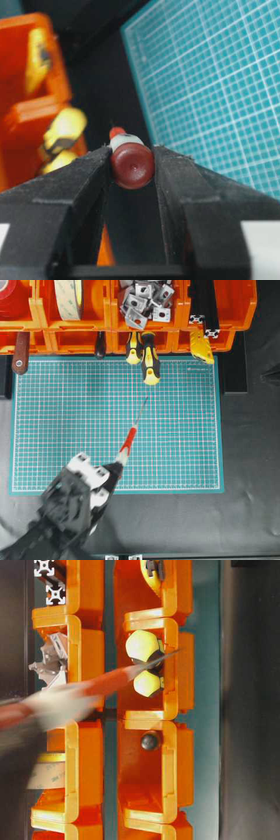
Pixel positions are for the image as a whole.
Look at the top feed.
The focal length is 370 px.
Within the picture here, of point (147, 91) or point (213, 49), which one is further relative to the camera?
point (147, 91)

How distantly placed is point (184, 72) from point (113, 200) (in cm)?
25.7

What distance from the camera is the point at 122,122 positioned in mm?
572

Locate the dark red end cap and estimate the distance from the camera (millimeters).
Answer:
(133, 166), 147 millimeters

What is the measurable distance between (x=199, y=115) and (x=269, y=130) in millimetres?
95

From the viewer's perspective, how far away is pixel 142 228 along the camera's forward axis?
564mm

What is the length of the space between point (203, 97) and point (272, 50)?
0.100 meters

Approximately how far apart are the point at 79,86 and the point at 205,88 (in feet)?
0.915

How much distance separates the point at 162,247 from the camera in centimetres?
53.2

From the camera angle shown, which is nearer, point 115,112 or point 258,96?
point 258,96

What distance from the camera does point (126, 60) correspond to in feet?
1.790

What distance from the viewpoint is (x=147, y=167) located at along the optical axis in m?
0.148

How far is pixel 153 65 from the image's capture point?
505 mm

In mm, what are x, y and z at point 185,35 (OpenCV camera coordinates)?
(56, -128, 456)

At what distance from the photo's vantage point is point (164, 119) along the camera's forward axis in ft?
1.642

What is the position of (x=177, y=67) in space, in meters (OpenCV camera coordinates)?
(0.047, -0.093, 0.472)

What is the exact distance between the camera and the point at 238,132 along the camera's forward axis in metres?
0.413

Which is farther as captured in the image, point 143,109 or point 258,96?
point 143,109
